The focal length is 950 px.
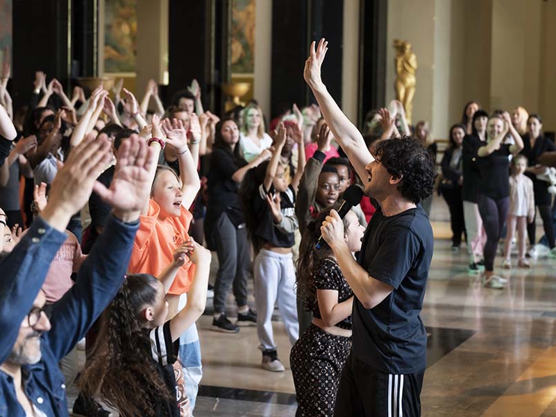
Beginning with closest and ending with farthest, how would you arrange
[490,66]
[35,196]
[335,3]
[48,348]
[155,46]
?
[48,348]
[35,196]
[335,3]
[155,46]
[490,66]

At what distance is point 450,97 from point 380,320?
2278 centimetres

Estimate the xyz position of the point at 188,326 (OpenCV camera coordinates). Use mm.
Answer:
(-348, 458, 3699)

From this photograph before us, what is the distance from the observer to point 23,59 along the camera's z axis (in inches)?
557

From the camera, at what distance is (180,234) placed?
4827mm

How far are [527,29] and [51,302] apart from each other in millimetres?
23766

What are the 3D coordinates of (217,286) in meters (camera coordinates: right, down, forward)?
(-0.52, 0.67, 8.13)

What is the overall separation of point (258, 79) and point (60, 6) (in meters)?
3.84

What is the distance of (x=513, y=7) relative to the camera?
86.1 ft

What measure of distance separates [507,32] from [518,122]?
1343 centimetres

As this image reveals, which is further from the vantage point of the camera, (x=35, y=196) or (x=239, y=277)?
(x=239, y=277)

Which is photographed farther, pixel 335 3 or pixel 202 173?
pixel 335 3

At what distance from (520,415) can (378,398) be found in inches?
98.2

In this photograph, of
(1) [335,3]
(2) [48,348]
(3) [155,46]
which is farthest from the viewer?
(3) [155,46]

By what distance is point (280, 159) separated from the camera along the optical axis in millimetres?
7119

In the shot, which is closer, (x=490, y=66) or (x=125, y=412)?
(x=125, y=412)

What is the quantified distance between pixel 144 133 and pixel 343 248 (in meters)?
1.84

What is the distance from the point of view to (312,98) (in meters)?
17.2

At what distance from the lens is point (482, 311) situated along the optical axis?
915cm

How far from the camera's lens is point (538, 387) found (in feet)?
21.1

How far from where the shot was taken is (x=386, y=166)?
3683 millimetres

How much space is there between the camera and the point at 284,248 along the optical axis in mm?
6803

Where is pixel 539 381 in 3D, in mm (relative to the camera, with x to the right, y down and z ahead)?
(1792, 1188, 6574)
